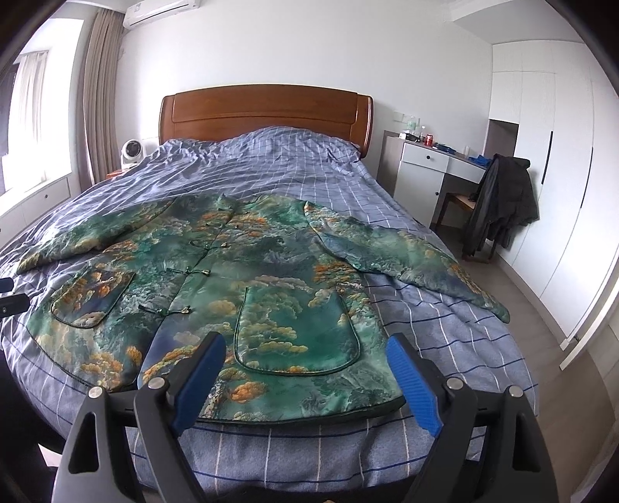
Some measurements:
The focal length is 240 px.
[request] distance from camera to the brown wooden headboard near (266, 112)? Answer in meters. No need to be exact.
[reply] 1.6 m
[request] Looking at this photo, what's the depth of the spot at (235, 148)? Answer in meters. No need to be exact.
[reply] 1.4 m
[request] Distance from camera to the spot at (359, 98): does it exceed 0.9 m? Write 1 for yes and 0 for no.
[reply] 1
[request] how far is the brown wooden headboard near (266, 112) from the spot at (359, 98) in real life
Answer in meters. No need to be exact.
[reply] 0.8 m
